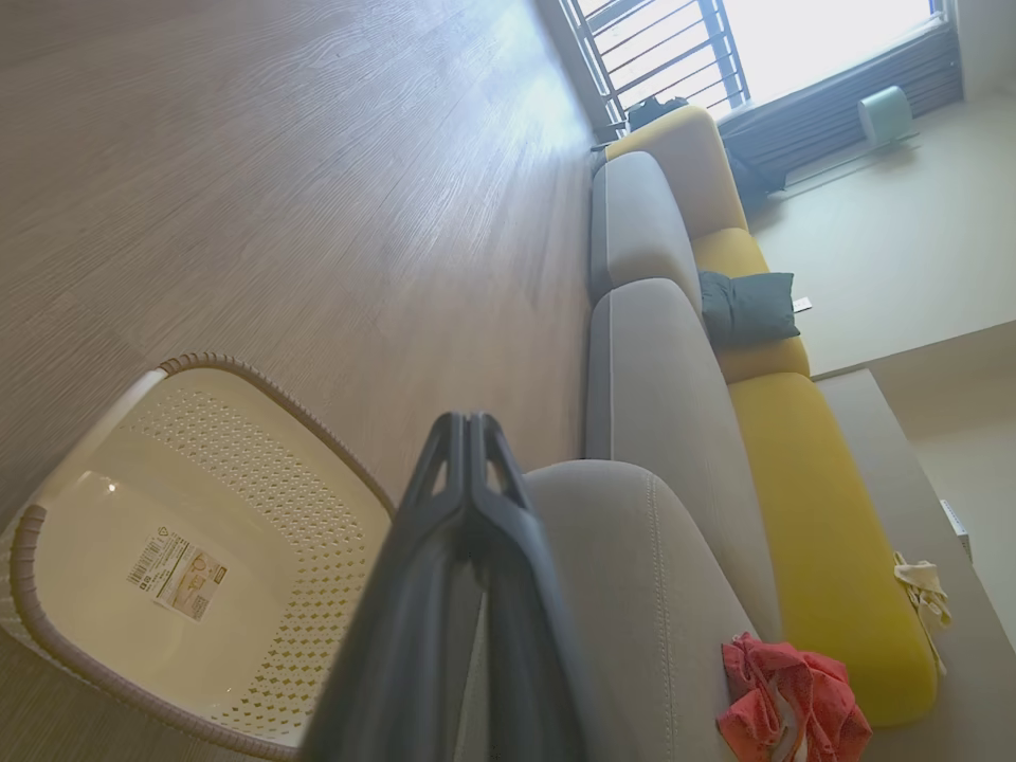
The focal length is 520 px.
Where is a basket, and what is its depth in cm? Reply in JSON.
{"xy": [184, 554], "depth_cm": 47.6}
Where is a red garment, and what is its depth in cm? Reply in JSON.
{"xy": [763, 665], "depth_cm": 55.8}
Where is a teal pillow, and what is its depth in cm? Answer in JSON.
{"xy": [744, 303], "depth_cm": 204.7}
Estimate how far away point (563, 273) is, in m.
1.793
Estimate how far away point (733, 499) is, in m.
1.182
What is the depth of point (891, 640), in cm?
116.9
